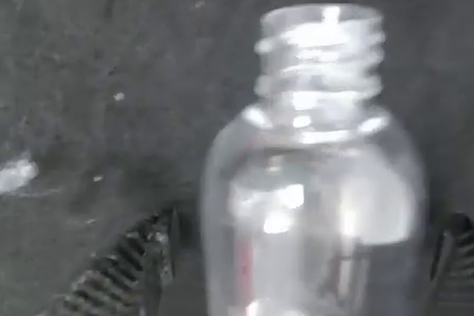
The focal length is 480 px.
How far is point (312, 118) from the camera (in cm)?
10.5
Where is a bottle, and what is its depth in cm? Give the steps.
Position in the image: (313, 195)
Edge pixels: (202, 211), (423, 211)
Size in pixels = 423 - 202 = 221 px
Real size ~ 5.3 cm
Distance from the camera = focal length * real size / size in pixels = 480 * 5.3 / 221 = 11.5 cm
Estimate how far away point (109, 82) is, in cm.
10.6
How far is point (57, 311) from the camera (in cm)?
9.2
